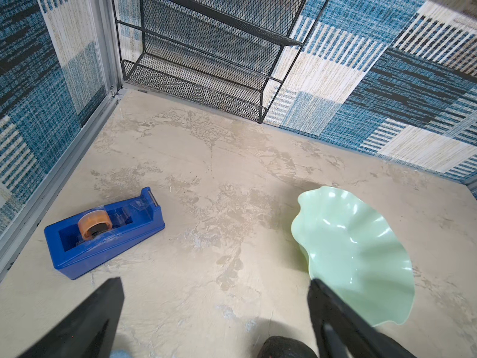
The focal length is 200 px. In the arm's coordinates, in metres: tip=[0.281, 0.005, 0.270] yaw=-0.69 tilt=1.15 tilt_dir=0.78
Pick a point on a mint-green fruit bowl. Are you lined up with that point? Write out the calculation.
Mint-green fruit bowl: pixel (356, 255)
Spot straight below the gripper: (172, 330)
Error right in the picture ≈ 0.360 m
Error up in the picture ≈ 0.117 m
Picture right, in the arm's axes = (cos(yaw), sin(yaw)) = (cos(-0.69), sin(-0.69)) = (0.771, -0.637)
Picture up, in the arm's axes = (-sin(yaw), cos(yaw)) = (0.637, 0.771)
Move = error right · picture right + error up · picture up = 0.360 · (0.771, -0.637) + 0.117 · (0.637, 0.771) = (0.352, -0.139) m
New position = tip + move = (0.281, 0.005) + (0.352, -0.139) = (0.633, -0.134) m
Distance to move = √(0.352² + (-0.139)²) = 0.378 m
Lined up (within 0.02 m)? 0.378 ≥ 0.02, so no
